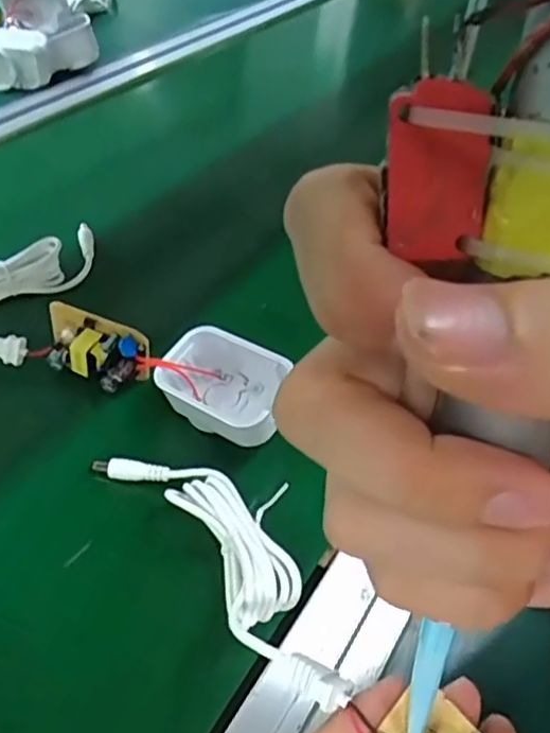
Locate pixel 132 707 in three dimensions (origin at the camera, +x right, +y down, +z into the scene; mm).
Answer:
(-52, 124, 242)

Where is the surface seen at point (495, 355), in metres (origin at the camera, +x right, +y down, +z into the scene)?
(0.032, -0.002, 0.098)

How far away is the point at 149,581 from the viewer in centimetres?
27.5

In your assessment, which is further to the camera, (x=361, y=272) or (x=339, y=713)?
(x=339, y=713)

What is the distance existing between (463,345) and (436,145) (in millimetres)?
34

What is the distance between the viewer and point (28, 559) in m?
0.31

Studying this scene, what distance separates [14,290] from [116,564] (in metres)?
0.20

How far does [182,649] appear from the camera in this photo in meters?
0.25

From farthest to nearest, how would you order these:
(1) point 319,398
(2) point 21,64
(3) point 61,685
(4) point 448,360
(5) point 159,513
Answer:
(2) point 21,64, (5) point 159,513, (3) point 61,685, (1) point 319,398, (4) point 448,360

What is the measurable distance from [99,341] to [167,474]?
0.281ft

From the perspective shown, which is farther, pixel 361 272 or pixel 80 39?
pixel 80 39

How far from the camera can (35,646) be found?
0.876ft

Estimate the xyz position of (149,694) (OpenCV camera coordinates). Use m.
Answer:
(-0.046, 0.120, 0.245)

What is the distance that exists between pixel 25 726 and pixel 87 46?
58.8 centimetres

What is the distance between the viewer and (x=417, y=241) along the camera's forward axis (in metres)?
0.12

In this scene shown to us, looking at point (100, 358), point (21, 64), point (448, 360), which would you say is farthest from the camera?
point (21, 64)

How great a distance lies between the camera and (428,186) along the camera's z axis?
4.40 inches

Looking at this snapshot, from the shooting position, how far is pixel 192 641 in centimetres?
25.5

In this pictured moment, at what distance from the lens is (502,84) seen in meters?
0.10

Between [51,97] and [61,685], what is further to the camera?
[51,97]

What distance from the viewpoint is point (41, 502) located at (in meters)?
0.33

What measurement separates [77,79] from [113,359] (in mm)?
407

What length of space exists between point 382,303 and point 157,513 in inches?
8.79
